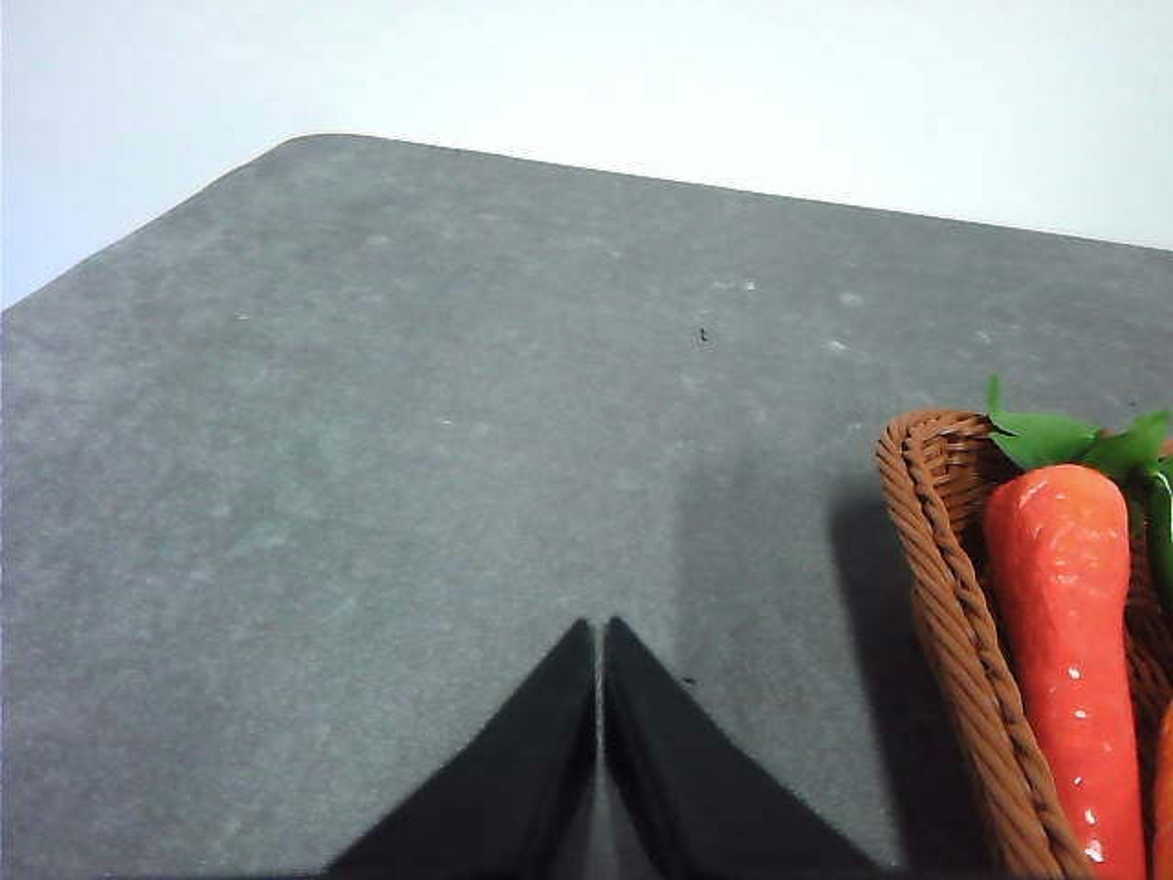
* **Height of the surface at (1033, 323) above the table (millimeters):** 0
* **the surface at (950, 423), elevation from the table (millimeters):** 66
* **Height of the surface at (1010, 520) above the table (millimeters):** 59
